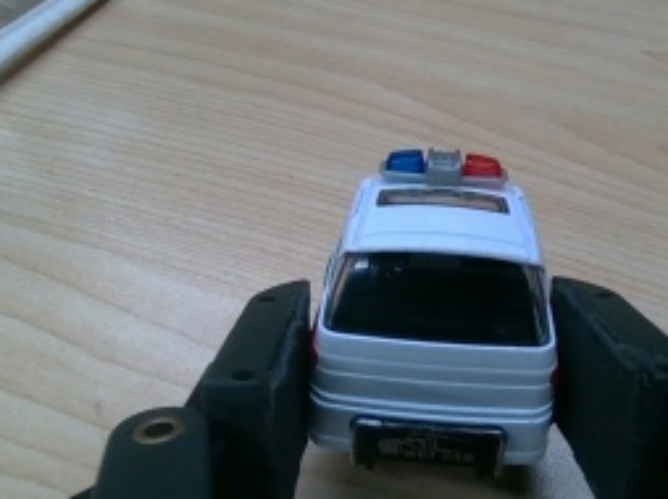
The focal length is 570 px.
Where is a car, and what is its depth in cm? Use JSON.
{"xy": [435, 347], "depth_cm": 7.8}
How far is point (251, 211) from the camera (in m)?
0.16
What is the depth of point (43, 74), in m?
0.19
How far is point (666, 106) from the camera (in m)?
0.19
